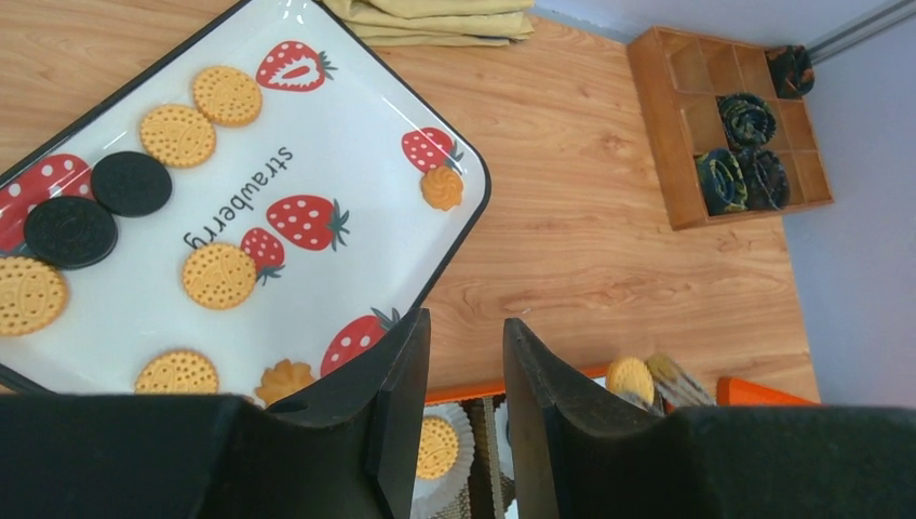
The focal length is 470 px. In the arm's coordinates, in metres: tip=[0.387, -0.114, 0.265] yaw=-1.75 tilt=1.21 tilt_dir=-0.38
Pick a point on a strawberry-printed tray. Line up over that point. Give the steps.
Strawberry-printed tray: at (304, 194)
Going straight down, the gripper lands at: (317, 365)
Gap right in the picture ≈ -0.027 m
Gap up in the picture ≈ 0.136 m
Picture right, in the arm's axes = (cos(yaw), sin(yaw)) = (cos(-1.75), sin(-1.75)) = (-0.178, -0.984)
Picture up, in the arm's axes = (-sin(yaw), cos(yaw)) = (0.984, -0.178)
Move = gap right × picture right + gap up × picture up = -0.027 × (-0.178, -0.984) + 0.136 × (0.984, -0.178) = (0.139, 0.002) m
New position = tip + move = (0.387, -0.114) + (0.139, 0.002) = (0.526, -0.112) m
Distance to move = √(0.139² + 0.002²) = 0.139 m
Lined up before moving (within 0.02 m)? 0.139 ≥ 0.02, so no
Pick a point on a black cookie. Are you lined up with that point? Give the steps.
Black cookie: at (132, 181)
Going straight down, the gripper lands at: (317, 365)
Gap right in the picture ≈ -0.141 m
Gap up in the picture ≈ 0.116 m
Picture right, in the arm's axes = (cos(yaw), sin(yaw)) = (cos(-1.75), sin(-1.75)) = (-0.178, -0.984)
Picture up, in the arm's axes = (-sin(yaw), cos(yaw)) = (0.984, -0.178)
Move = gap right × picture right + gap up × picture up = -0.141 × (-0.178, -0.984) + 0.116 × (0.984, -0.178) = (0.139, 0.118) m
New position = tip + move = (0.387, -0.114) + (0.139, 0.118) = (0.526, 0.004) m
Distance to move = √(0.139² + 0.118²) = 0.182 m
Lined up (within 0.02 m)? 0.182 ≥ 0.02, so no
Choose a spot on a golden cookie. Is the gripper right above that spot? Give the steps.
Golden cookie: at (176, 129)
Going straight down, the gripper lands at: (317, 365)
Gap right in the picture ≈ -0.122 m
Gap up in the picture ≈ 0.161 m
Picture right, in the arm's axes = (cos(yaw), sin(yaw)) = (cos(-1.75), sin(-1.75)) = (-0.178, -0.984)
Picture up, in the arm's axes = (-sin(yaw), cos(yaw)) = (0.984, -0.178)
Move = gap right × picture right + gap up × picture up = -0.122 × (-0.178, -0.984) + 0.161 × (0.984, -0.178) = (0.180, 0.091) m
New position = tip + move = (0.387, -0.114) + (0.180, 0.091) = (0.567, -0.023) m
Distance to move = √(0.180² + 0.091²) = 0.202 m
Lined up (within 0.02 m)? 0.202 ≥ 0.02, so no
